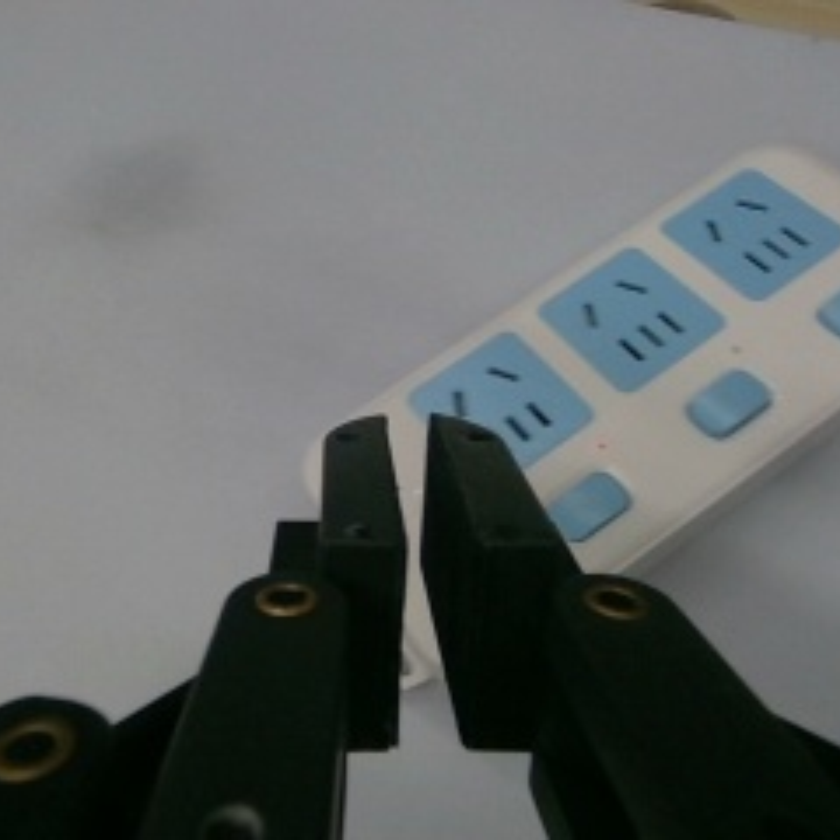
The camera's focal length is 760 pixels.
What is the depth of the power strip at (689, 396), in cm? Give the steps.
Physical size ~ 7.2 cm
Opposite edges: (593, 252), (748, 485)
Apparent size = sqrt((748 - 593)**2 + (485 - 252)**2) = 280 px
Depth = focal length * physical size / apparent size = 760 * 7.2 / 280 = 19.5 cm
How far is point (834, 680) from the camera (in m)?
0.170
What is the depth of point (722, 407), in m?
0.176
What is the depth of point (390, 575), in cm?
7.4
